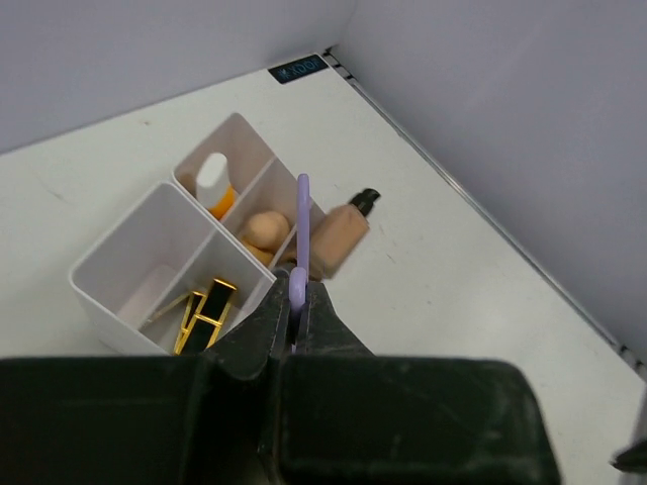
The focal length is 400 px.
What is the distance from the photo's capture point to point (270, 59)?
22.93 inches

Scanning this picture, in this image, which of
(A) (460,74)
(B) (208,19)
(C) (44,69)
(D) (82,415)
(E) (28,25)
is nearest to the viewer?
(D) (82,415)

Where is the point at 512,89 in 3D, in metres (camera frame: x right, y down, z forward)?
(0.271, -0.217, 0.544)

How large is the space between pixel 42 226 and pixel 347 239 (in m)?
0.284

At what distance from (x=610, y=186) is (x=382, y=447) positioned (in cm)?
63.4

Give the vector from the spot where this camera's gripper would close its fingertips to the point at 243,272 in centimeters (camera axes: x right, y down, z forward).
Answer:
(-5.5, 0.5, 18.1)

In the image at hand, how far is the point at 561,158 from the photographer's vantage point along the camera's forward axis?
1.787ft

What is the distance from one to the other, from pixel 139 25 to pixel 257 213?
0.714 feet

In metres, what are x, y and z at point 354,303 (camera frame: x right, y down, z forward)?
(0.043, 0.064, 0.448)

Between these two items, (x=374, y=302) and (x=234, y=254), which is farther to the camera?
(x=374, y=302)

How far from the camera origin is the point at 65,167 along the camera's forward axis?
402 mm

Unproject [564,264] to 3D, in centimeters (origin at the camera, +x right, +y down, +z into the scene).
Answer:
(38.6, 2.8, 61.1)

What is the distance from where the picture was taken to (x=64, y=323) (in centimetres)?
33.7

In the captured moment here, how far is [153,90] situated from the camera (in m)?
0.463

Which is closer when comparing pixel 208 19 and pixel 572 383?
pixel 208 19

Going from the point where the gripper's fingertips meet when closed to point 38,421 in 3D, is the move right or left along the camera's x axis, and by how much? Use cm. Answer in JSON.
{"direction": "left", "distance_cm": 1.6}

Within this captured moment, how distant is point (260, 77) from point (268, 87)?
0.83 inches

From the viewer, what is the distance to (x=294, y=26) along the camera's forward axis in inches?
22.14

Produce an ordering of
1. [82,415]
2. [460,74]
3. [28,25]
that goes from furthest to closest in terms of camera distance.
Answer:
[460,74]
[28,25]
[82,415]

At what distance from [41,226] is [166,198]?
0.167 meters

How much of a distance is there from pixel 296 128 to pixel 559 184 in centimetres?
38.2

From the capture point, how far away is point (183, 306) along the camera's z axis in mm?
365

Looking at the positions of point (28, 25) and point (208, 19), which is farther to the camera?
point (208, 19)

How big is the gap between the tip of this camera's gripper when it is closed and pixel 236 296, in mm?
219

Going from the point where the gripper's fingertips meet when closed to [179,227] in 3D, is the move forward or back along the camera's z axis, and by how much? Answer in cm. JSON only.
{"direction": "forward", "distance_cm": 16.6}

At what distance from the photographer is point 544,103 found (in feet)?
1.726

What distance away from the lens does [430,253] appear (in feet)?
1.719
